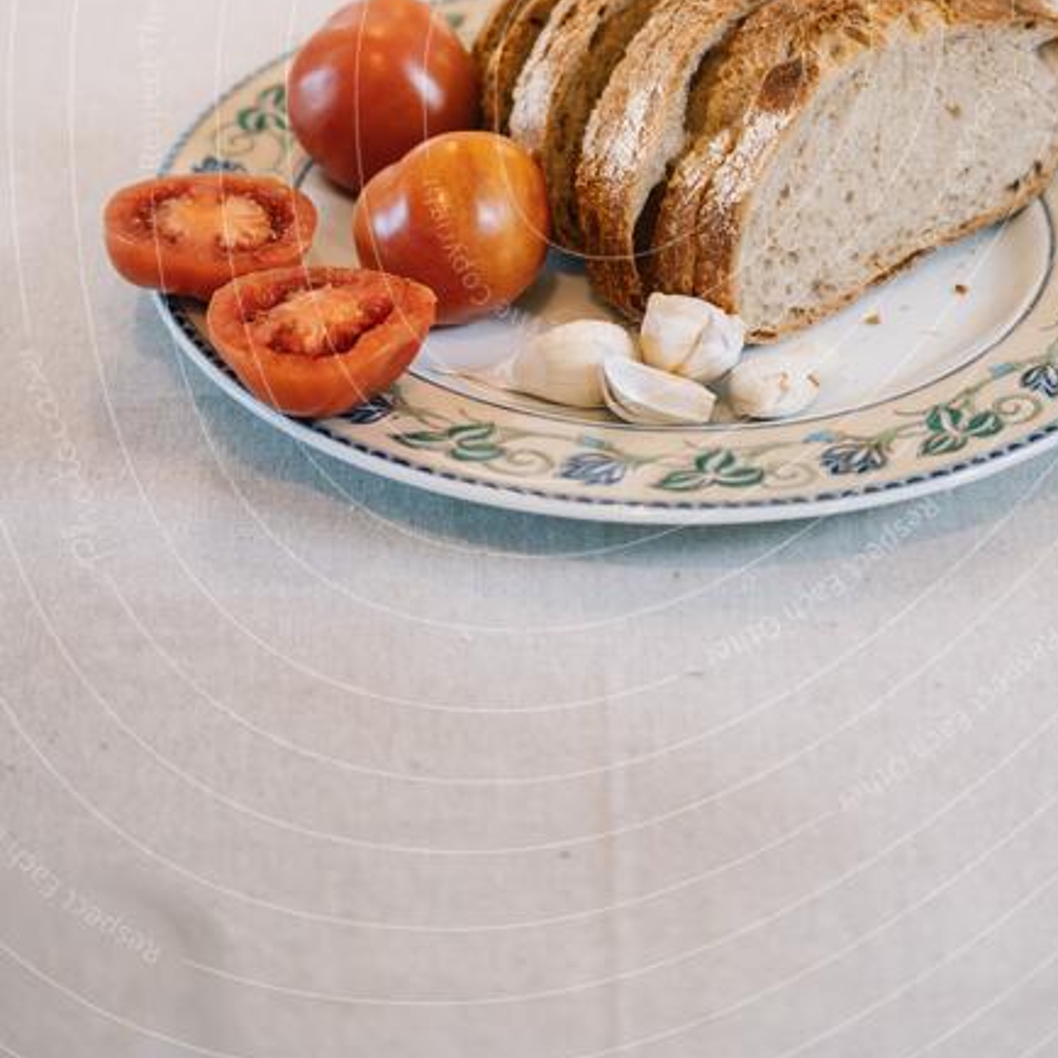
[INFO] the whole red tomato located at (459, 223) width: 5.3 cm
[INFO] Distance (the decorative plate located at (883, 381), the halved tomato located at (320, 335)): 14.9 cm
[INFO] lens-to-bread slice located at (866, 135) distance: 96.0 cm
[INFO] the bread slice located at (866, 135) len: 13.2 cm
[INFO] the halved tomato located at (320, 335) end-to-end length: 5.6 cm
